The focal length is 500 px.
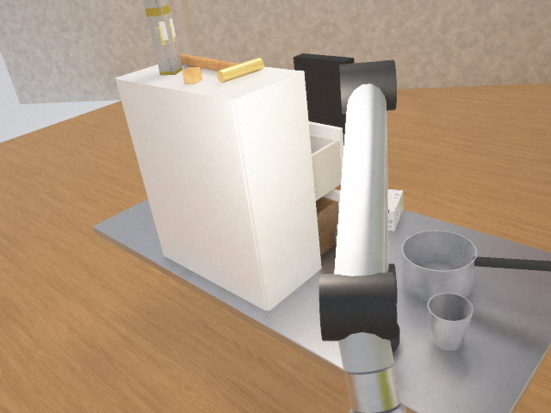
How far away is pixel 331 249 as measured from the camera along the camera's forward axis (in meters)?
1.41

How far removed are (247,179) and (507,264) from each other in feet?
1.96

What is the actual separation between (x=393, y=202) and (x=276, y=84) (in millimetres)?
597

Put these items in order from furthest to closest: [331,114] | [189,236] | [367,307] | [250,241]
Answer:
[331,114] > [189,236] > [250,241] > [367,307]

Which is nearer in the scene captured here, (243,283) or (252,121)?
(252,121)

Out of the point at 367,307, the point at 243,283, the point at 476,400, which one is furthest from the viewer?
the point at 243,283

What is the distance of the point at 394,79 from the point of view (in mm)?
786

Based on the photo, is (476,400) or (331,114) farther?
(331,114)

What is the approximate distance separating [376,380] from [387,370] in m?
0.02

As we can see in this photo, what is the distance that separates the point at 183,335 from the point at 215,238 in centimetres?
99.5

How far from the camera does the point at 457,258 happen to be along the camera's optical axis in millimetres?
1260

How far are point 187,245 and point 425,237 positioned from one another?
0.62 metres

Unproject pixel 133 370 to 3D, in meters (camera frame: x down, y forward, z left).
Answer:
(0.632, 1.943, 0.549)

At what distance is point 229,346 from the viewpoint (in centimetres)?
199.6

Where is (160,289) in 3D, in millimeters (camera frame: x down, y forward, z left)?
(391, 2372, 541)

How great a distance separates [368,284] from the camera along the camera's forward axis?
58.5 cm

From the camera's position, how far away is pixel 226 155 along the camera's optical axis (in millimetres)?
1046

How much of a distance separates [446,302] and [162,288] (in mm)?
1599

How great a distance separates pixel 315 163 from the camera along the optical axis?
4.051 feet

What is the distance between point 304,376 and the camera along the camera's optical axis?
1820mm

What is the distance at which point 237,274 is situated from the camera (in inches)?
48.43

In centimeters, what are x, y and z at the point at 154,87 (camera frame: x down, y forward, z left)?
(-26.5, 112.1, 26.9)
